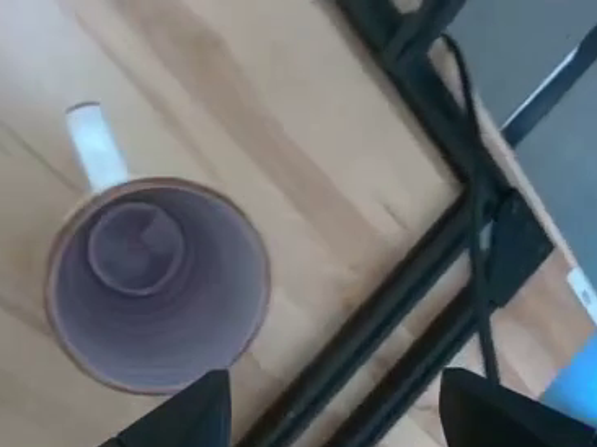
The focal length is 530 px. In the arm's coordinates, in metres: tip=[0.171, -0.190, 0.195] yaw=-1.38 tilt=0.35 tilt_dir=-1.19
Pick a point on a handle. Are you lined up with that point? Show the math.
Handle: at (97, 149)
Going straight down, the gripper lands at: (182, 231)
Error right in the image ≈ -0.041 m
Error up in the image ≈ 0.046 m
Image right, in the arm's axes = (cos(yaw), sin(yaw)) = (cos(-1.38), sin(-1.38)) = (0.190, -0.982)
Image up, in the arm's axes = (-sin(yaw), cos(yaw)) = (0.982, 0.190)
Move = error right × image right + error up × image up = -0.041 × (0.190, -0.982) + 0.046 × (0.982, 0.190) = (0.037, 0.049) m
Goal = tip + move = (0.171, -0.190) + (0.037, 0.049) = (0.208, -0.141) m
Distance to move = √(0.037² + 0.049²) = 0.061 m
Lined up (within 0.02 m)? 0.061 ≥ 0.02, so no
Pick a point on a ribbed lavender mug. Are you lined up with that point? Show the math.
Ribbed lavender mug: at (159, 263)
Going straight down, the gripper lands at: (182, 231)
Error right in the image ≈ -0.014 m
Error up in the image ≈ -0.018 m
Image right, in the arm's axes = (cos(yaw), sin(yaw)) = (cos(-1.38), sin(-1.38)) = (0.190, -0.982)
Image up, in the arm's axes = (-sin(yaw), cos(yaw)) = (0.982, 0.190)
Move = error right × image right + error up × image up = -0.014 × (0.190, -0.982) + (-0.018) × (0.982, 0.190) = (-0.020, 0.010) m
Goal = tip + move = (0.171, -0.190) + (-0.020, 0.010) = (0.151, -0.180) m
Distance to move = √((-0.020)² + 0.010²) = 0.022 m
Lined up (within 0.02 m)? 0.022 ≥ 0.02, so no
